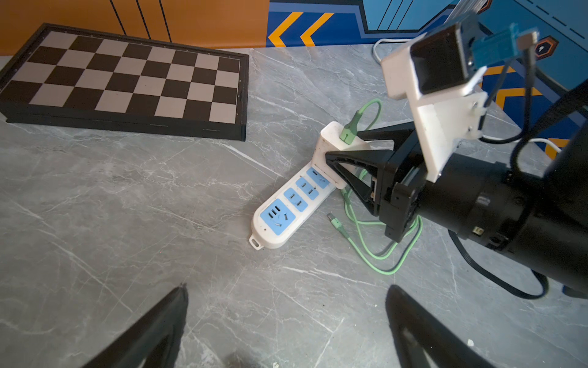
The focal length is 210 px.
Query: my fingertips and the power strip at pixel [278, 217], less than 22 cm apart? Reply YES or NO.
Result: YES
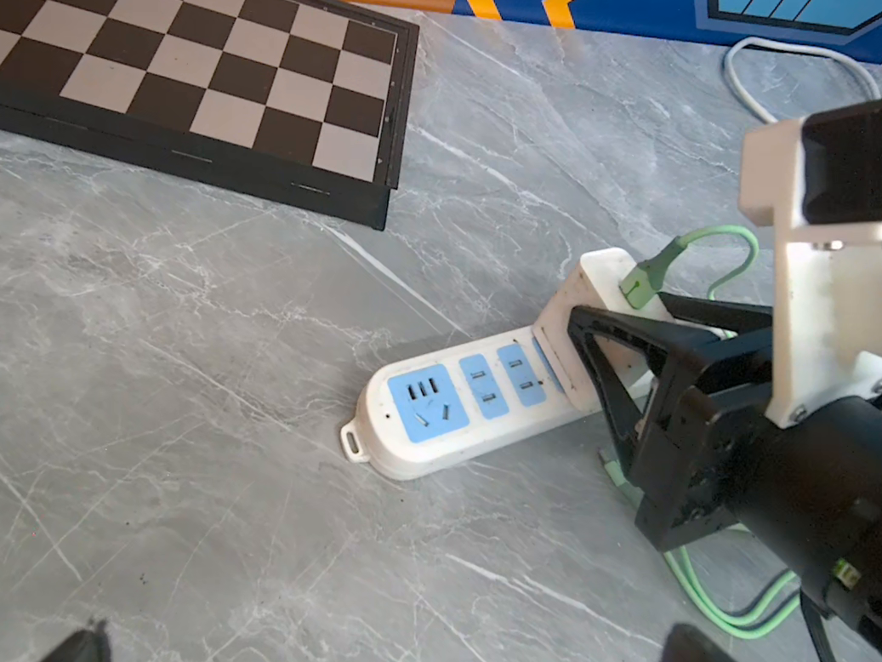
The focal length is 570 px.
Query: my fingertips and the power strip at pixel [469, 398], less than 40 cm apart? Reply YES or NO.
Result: YES
